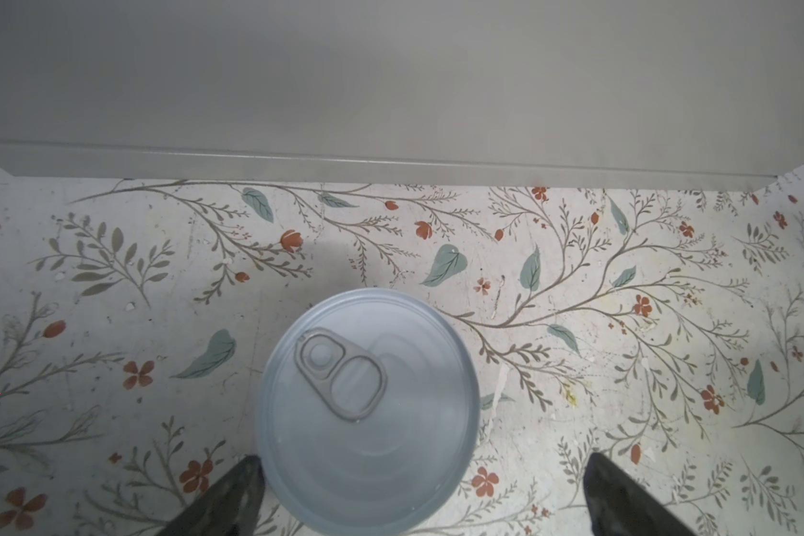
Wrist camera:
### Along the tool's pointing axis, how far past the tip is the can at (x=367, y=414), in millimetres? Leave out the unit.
19

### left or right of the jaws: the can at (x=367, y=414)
left

